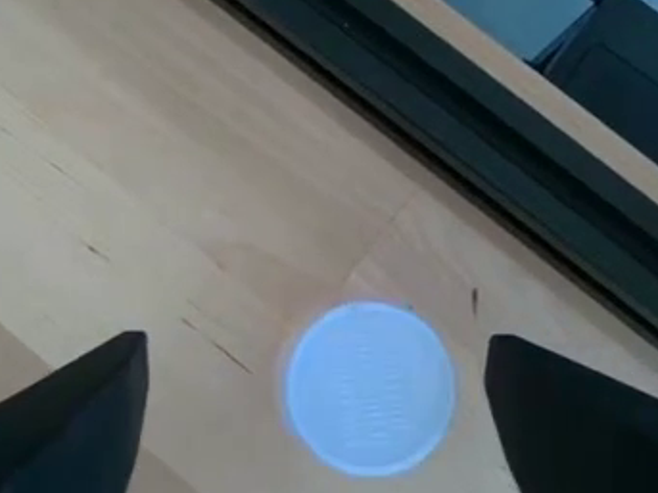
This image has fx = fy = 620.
The estimated width of the white cap near (371, 371) is 2.6 cm.
From the lens, the white cap near (371, 371) is about 9.6 cm away.
